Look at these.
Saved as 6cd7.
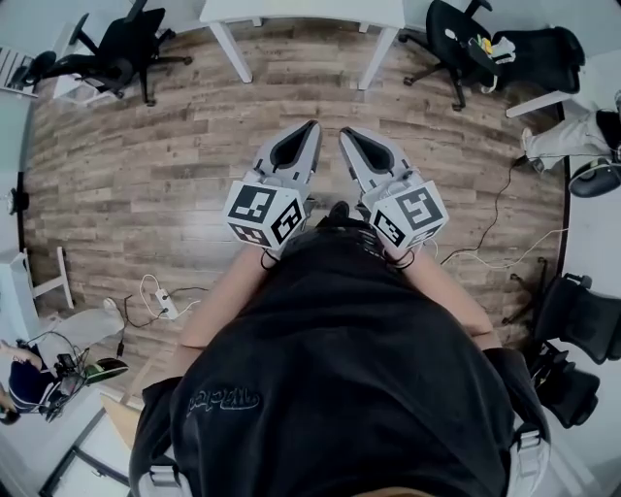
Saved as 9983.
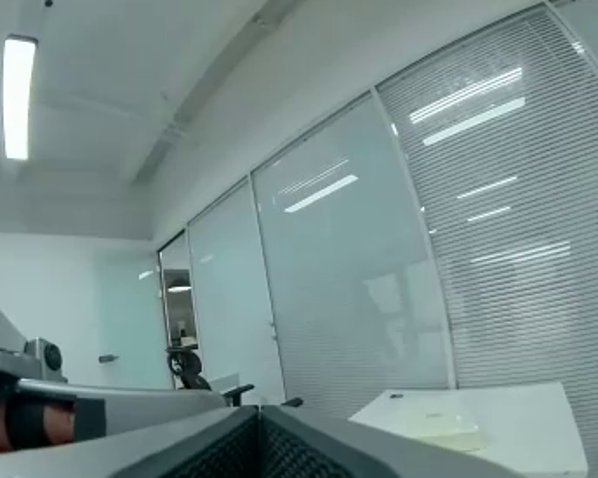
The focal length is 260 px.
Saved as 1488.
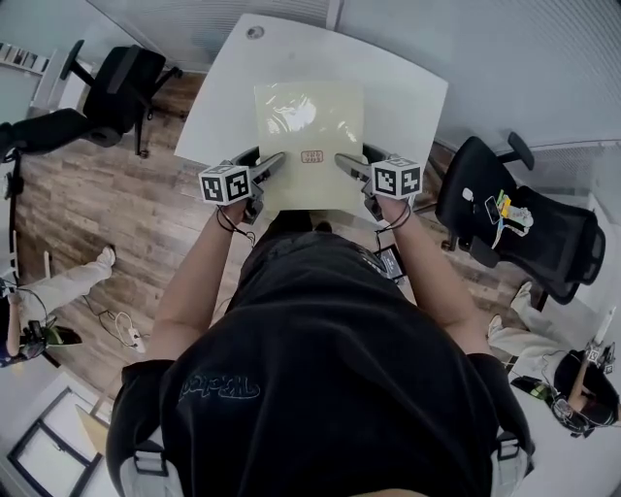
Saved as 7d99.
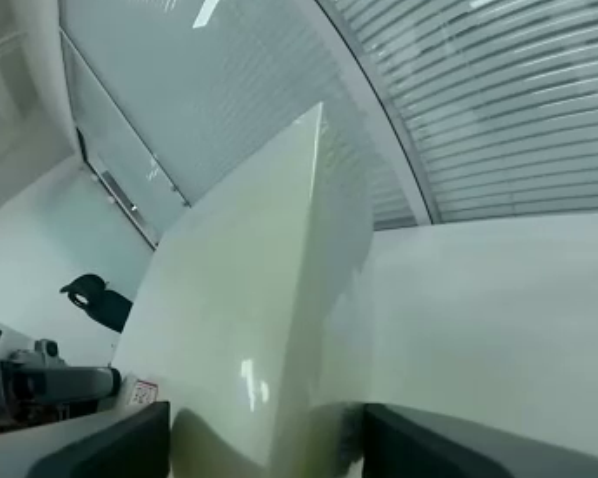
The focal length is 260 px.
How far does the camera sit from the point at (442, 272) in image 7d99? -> about 0.4 m
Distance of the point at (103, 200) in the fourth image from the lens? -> about 2.5 m
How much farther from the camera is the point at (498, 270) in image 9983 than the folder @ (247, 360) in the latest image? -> 0.9 m
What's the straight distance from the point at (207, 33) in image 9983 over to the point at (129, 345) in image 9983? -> about 3.2 m
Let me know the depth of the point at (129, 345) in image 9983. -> about 2.5 m
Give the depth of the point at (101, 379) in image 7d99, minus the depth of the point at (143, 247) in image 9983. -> -2.9 m
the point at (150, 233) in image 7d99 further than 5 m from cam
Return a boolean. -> false
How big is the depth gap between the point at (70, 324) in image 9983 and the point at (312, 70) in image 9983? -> about 0.3 m
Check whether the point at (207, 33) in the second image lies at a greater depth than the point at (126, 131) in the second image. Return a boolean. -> false
